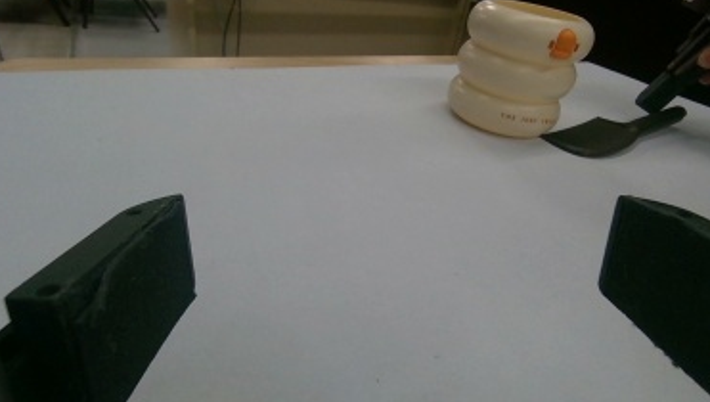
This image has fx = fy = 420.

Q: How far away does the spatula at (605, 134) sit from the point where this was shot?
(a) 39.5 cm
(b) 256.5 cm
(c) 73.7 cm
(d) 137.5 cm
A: (a)
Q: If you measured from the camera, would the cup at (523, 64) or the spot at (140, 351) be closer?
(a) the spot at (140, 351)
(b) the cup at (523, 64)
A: (a)
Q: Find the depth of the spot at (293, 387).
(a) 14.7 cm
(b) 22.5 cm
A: (a)
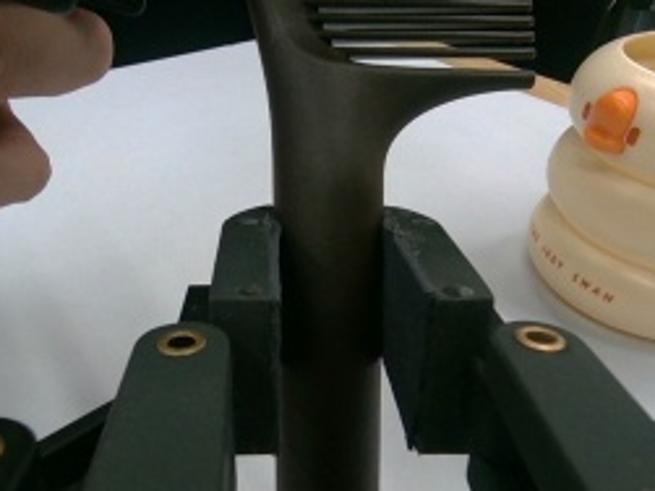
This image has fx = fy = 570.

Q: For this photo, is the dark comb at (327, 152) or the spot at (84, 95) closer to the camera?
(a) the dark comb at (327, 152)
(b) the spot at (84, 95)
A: (a)
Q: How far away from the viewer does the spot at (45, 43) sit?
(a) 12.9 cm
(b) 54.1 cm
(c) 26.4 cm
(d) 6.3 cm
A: (a)
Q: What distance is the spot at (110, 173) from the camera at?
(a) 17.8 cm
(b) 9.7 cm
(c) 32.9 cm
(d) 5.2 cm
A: (c)
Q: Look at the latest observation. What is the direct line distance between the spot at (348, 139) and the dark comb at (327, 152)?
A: 0.4 cm
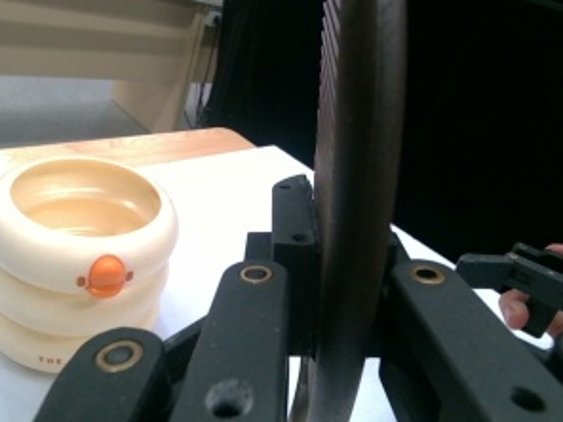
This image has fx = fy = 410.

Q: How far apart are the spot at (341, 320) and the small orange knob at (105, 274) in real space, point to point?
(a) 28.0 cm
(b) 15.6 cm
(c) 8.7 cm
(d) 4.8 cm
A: (b)
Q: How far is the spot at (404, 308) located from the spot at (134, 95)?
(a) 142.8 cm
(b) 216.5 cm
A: (b)
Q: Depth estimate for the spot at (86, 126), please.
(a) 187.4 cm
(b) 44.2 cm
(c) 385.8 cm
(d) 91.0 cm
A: (a)
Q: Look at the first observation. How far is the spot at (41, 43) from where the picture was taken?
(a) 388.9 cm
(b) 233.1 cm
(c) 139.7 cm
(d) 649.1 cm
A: (b)
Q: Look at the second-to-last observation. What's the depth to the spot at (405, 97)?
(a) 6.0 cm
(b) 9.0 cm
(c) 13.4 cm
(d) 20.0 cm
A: (b)
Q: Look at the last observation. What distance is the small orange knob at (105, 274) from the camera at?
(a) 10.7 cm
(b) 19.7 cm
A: (b)
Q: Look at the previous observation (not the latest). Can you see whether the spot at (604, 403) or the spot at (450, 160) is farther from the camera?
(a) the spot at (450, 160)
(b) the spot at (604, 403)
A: (a)
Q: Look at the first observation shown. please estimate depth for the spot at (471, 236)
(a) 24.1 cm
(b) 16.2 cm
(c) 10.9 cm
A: (a)
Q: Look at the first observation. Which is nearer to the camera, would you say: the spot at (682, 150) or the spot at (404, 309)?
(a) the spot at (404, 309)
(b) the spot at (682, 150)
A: (a)
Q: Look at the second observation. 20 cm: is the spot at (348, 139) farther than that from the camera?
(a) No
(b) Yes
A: (a)
